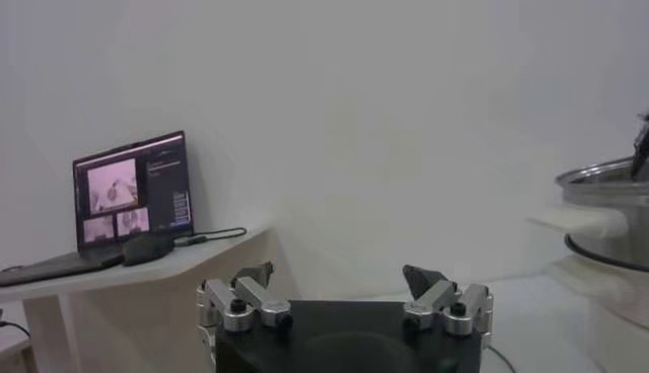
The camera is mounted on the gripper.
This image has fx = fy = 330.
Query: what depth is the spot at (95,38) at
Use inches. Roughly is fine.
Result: 36 inches
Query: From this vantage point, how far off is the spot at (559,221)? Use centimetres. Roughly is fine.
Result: 32 centimetres
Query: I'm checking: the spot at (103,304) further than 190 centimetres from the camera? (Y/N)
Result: N
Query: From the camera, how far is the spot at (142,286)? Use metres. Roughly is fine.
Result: 0.91 metres
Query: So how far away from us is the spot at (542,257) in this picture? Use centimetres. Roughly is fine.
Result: 65 centimetres
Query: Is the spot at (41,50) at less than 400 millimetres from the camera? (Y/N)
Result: N
